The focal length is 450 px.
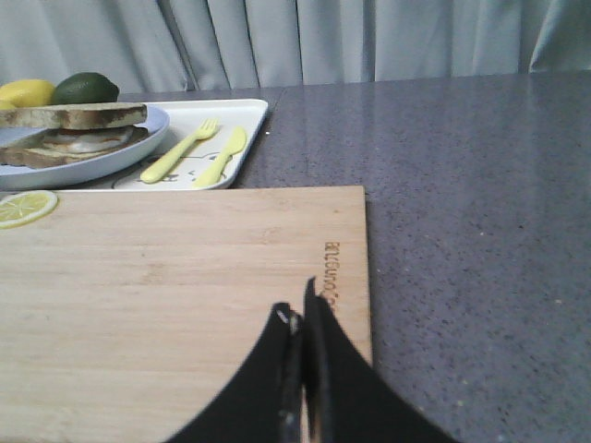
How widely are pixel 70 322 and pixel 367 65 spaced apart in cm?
57.1

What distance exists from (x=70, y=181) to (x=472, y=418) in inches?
15.31

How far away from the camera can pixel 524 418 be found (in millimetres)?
215

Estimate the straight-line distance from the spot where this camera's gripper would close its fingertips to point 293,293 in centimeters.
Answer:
16.2

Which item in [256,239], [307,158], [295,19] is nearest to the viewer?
[256,239]

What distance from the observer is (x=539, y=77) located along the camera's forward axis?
0.657m

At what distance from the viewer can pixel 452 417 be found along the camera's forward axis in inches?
8.60

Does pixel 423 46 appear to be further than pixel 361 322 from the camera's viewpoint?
Yes

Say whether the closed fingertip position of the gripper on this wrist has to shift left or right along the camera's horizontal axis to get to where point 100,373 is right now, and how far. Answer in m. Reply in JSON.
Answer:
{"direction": "left", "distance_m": 0.103}

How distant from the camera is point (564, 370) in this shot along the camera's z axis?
23.6 centimetres

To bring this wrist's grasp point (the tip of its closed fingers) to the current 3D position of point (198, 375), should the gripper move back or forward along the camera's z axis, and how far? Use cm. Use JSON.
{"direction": "forward", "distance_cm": 11.6}

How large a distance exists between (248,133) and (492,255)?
32.2 cm

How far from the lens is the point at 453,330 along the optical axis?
0.866 feet

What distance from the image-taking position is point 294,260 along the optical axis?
30.6cm

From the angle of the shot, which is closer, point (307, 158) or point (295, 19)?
point (307, 158)

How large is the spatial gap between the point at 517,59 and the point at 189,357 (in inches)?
25.41

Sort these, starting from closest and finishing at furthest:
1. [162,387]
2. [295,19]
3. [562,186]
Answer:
1. [162,387]
2. [562,186]
3. [295,19]

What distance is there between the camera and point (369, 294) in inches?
11.61

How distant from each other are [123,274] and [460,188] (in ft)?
0.937

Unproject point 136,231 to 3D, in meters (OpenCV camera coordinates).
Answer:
(-0.121, 0.016, 0.354)

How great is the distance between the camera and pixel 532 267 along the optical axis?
0.307 metres

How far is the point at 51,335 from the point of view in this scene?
265 mm

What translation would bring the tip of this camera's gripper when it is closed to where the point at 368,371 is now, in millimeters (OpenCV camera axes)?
(10, -4, -36)

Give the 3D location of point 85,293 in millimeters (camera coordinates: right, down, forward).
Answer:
(-134, 53, 295)

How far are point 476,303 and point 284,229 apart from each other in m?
0.139

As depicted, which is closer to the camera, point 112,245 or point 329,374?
point 329,374

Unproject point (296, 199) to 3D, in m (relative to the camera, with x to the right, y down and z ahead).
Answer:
(0.004, -0.009, 0.375)
